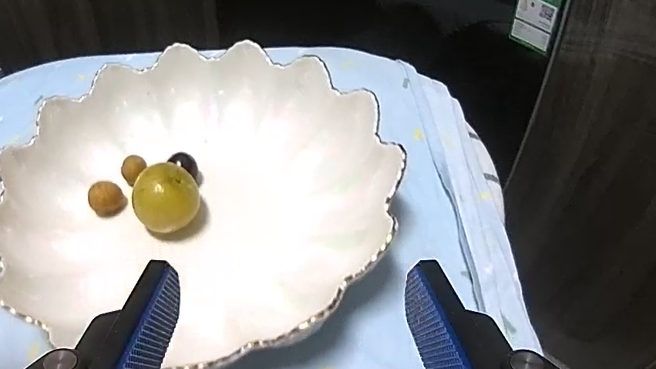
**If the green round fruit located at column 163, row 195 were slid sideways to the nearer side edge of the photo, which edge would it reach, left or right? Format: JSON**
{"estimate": "left"}

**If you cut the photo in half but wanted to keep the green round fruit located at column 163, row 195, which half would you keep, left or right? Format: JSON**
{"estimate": "left"}

